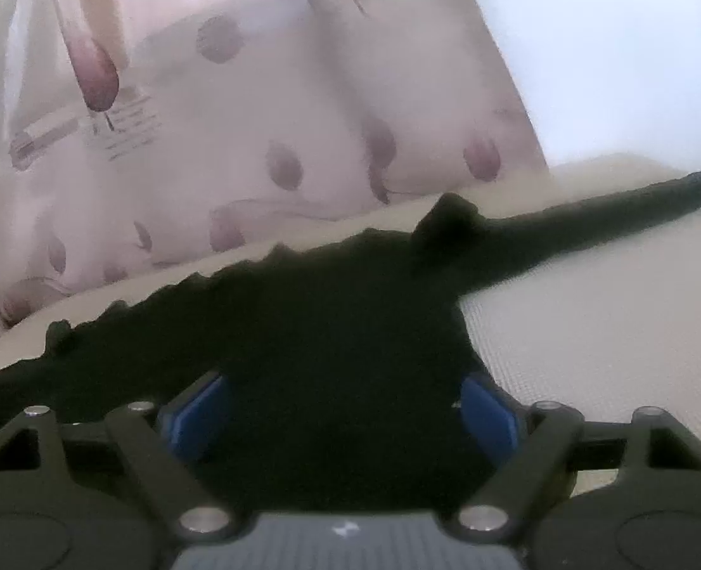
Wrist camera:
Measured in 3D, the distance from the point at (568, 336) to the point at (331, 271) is 0.262 m.
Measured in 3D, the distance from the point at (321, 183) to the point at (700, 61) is 0.675 m.
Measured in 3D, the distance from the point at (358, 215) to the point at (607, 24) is 0.504 m.
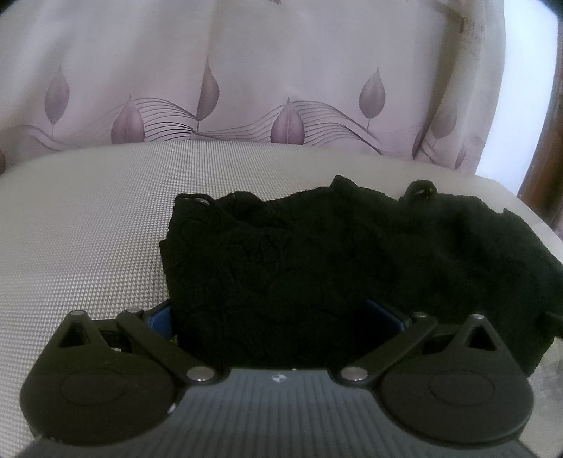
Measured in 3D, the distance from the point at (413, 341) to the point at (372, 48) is 0.431 m.
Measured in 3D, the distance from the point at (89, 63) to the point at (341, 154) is 0.425 m.
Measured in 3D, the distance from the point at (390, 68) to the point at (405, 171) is 0.183 m.
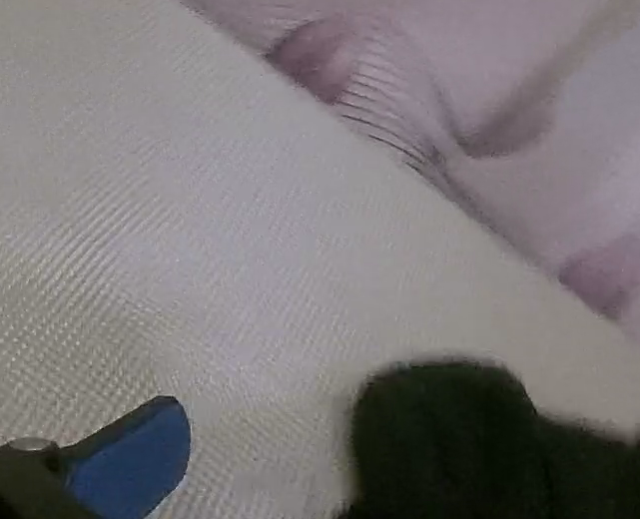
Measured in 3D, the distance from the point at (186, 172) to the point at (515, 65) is 0.241 m.
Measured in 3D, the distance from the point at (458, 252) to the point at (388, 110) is 0.117 m.
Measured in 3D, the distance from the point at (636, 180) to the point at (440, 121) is 0.141 m.
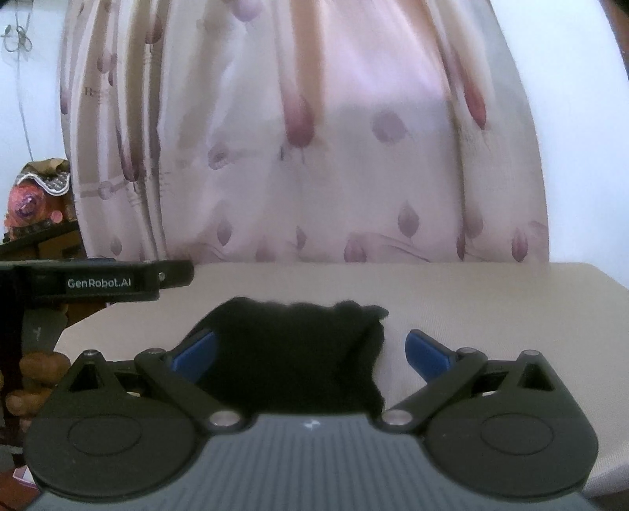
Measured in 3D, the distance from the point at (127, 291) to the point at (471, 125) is 0.659 m.
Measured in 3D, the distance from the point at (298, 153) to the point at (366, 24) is 0.380 m.
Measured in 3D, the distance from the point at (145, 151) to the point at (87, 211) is 0.412 m.
